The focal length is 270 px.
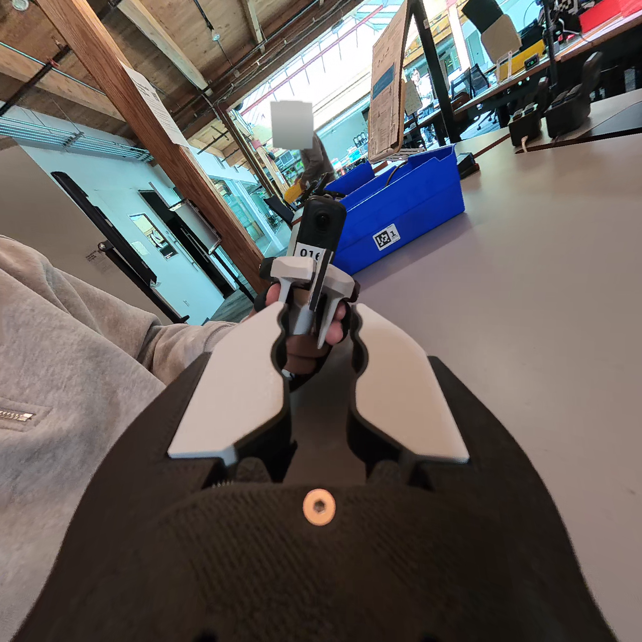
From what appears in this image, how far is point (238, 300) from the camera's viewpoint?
15.080 feet

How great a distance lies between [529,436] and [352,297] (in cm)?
14.8

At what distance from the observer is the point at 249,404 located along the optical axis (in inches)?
2.96

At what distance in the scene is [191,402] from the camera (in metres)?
0.075

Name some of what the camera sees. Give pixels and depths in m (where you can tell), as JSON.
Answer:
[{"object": "strip", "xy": [314, 295], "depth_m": 0.150}, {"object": "person", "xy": [312, 159]}, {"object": "blue bin", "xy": [399, 208], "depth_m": 0.432}, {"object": "grey table", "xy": [521, 312], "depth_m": 0.220}]

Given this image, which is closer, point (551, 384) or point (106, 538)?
point (106, 538)

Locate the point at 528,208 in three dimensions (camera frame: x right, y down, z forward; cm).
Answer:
(26.8, -14.6, 34.9)

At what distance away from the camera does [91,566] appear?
0.046 metres

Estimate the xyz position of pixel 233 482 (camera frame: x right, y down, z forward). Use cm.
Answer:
(-2.1, 3.9, 6.6)

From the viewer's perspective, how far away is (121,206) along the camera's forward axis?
13.363ft

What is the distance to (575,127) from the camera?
47.2cm

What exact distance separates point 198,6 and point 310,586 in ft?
18.097

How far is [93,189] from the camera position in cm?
373.8

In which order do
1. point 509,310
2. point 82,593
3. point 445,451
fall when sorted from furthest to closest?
point 509,310
point 445,451
point 82,593

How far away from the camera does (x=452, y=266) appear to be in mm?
334

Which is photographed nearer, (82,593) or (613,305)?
(82,593)

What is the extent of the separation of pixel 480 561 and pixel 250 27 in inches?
259.78

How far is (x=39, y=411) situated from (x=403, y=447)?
26.1 cm
